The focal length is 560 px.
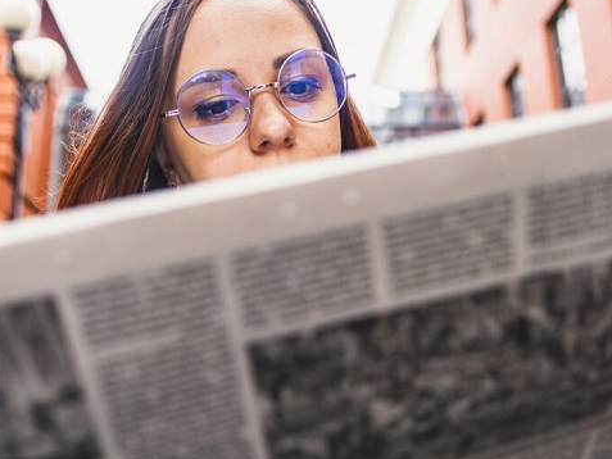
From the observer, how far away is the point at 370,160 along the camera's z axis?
16.5 inches

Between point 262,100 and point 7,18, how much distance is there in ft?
10.4

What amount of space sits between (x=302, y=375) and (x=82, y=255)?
196 millimetres

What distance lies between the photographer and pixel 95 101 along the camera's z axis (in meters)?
6.76

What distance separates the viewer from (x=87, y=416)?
0.41 m

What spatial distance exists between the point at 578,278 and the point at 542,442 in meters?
0.18

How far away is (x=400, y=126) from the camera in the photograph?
9756 millimetres

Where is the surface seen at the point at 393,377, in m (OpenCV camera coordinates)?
(0.07, 0.12, 0.47)

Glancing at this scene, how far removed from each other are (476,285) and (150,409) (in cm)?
27

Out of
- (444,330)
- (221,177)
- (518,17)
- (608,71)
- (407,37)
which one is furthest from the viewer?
(407,37)

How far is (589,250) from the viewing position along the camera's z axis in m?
0.48

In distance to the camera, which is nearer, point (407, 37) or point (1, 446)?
point (1, 446)

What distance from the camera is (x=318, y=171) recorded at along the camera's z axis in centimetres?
41

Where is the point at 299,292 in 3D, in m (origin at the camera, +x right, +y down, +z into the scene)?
(-0.01, 0.05, 0.43)

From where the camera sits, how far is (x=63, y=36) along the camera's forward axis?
28.4ft

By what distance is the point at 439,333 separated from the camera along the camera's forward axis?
47 centimetres

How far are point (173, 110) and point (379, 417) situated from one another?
0.76 metres

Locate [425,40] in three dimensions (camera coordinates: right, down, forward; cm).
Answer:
(254, -407, 1232)

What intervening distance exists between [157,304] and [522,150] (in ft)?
0.97

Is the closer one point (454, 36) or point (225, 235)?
point (225, 235)

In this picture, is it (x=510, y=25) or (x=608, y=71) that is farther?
(x=510, y=25)

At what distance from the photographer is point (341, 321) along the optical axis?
449 mm

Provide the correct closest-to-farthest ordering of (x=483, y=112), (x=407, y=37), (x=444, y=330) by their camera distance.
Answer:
1. (x=444, y=330)
2. (x=483, y=112)
3. (x=407, y=37)
